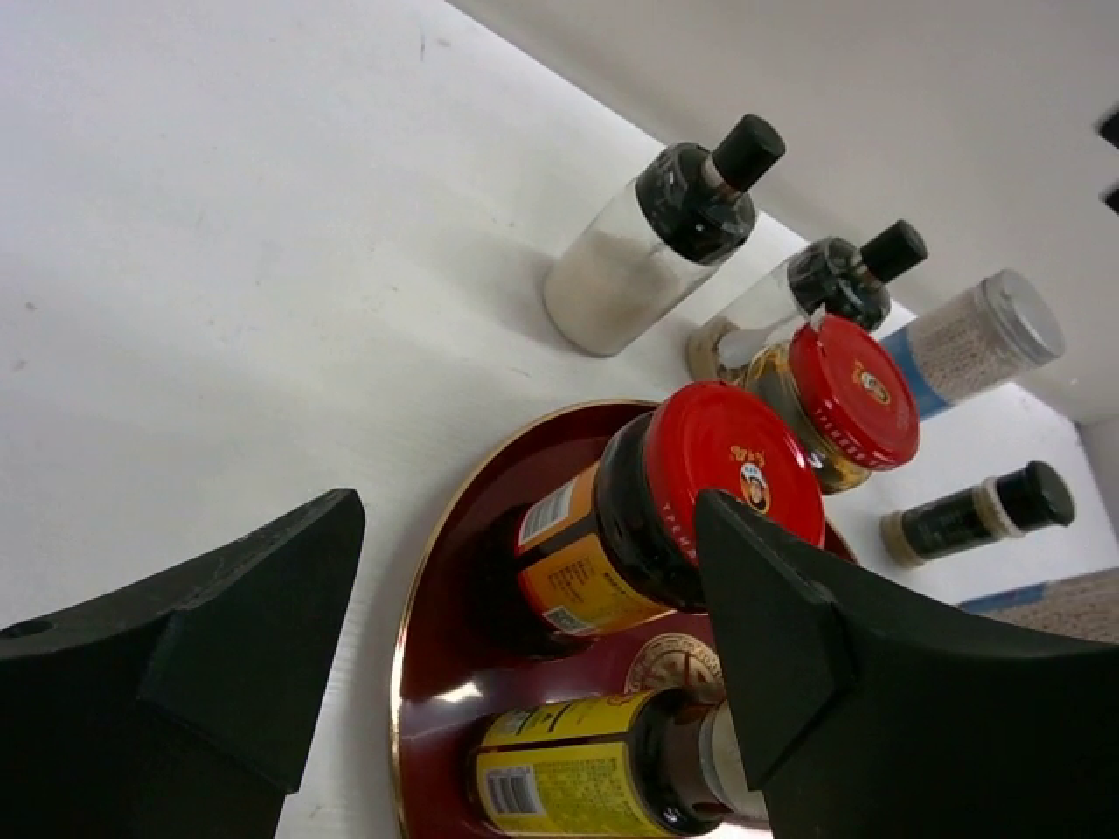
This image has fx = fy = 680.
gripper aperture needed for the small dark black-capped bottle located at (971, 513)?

~3.7 cm

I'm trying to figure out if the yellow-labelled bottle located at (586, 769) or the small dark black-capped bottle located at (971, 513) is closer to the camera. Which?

The yellow-labelled bottle

